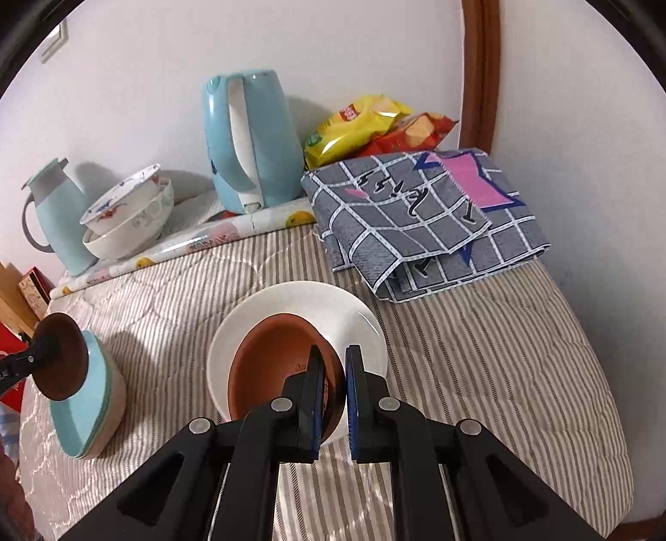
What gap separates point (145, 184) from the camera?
313 millimetres

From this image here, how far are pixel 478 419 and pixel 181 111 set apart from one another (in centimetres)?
59.3

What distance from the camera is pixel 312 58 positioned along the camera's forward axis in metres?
0.344

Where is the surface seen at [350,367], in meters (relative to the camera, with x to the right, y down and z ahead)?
(0.007, 0.038, 0.100)

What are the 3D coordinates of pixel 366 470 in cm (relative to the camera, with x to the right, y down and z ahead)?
(2.5, 14.5, 15.2)

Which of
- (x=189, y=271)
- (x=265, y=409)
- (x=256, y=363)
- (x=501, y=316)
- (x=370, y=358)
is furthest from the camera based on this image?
(x=189, y=271)

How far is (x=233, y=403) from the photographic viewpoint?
0.387 ft

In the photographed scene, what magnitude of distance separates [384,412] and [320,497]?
140 millimetres

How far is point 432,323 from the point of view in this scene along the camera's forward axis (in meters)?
0.229

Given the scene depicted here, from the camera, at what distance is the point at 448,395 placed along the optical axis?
18.3cm

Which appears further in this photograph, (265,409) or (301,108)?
(301,108)

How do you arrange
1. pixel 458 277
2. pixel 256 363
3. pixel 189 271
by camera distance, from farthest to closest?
pixel 189 271
pixel 458 277
pixel 256 363

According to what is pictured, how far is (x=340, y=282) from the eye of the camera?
27.5 centimetres

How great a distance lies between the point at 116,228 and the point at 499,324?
489 millimetres

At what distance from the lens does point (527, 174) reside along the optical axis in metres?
0.363

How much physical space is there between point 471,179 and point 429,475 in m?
0.326

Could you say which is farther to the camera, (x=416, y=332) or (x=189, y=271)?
(x=189, y=271)

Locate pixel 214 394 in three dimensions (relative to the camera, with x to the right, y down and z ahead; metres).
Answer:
(-0.077, 0.079, 0.145)

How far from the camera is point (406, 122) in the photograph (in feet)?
1.085

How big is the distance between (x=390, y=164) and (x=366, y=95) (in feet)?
0.609

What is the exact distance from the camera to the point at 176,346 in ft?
0.788

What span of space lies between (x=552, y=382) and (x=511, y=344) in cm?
6.2
